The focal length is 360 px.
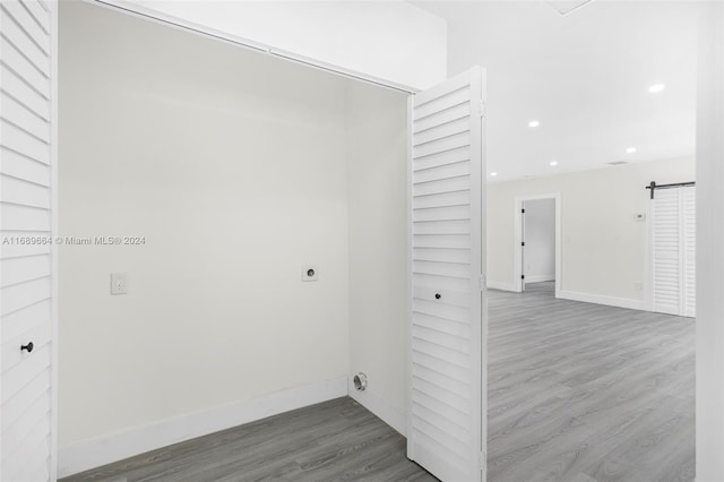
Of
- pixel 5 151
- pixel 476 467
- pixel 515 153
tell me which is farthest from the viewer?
pixel 515 153

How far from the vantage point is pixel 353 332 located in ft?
9.48

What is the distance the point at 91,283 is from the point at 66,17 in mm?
1479

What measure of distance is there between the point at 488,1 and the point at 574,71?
4.36 ft

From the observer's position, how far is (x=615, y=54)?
2582mm

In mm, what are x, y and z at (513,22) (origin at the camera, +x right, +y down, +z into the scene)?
(928, -1345, 2188)

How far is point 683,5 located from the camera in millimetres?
2029

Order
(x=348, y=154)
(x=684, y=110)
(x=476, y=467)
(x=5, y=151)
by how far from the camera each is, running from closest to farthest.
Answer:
(x=5, y=151)
(x=476, y=467)
(x=348, y=154)
(x=684, y=110)

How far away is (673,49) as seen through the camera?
2506 mm

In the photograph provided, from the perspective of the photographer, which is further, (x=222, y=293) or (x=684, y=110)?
(x=684, y=110)

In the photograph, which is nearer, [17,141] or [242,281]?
[17,141]

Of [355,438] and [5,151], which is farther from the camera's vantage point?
[355,438]

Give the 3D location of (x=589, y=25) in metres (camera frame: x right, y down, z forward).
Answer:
(1.43, -1.35, 2.23)

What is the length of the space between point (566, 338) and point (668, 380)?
128cm

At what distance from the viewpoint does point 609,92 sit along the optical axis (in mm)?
3248

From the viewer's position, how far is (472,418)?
68.3 inches

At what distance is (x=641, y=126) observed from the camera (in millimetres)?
4227

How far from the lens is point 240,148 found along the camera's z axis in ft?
8.15

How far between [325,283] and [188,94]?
1.62 metres

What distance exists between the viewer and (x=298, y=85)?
2.72 meters

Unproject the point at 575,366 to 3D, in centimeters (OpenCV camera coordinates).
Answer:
(215, 126, 358)

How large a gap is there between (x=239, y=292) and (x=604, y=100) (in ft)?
12.3

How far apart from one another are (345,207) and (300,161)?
0.52 m
